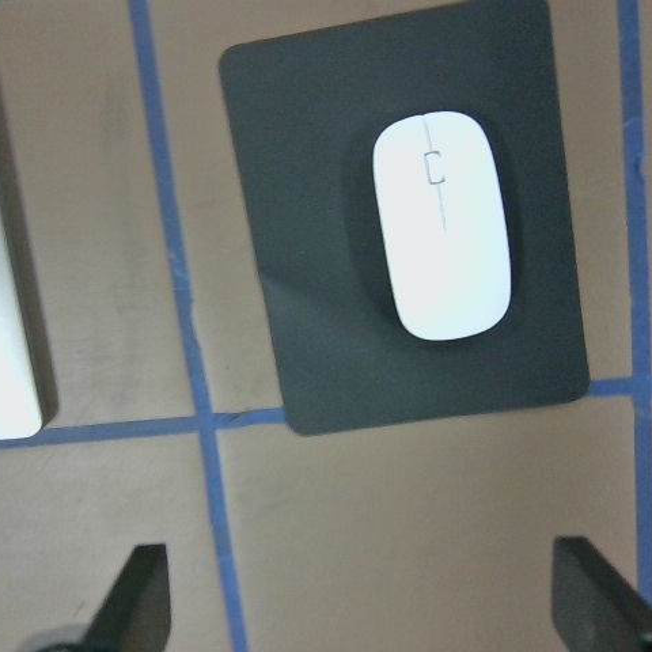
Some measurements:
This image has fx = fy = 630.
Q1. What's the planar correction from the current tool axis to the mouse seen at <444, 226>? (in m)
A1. 0.050 m right, 0.091 m up

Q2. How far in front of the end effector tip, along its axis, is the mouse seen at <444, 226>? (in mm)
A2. 146 mm

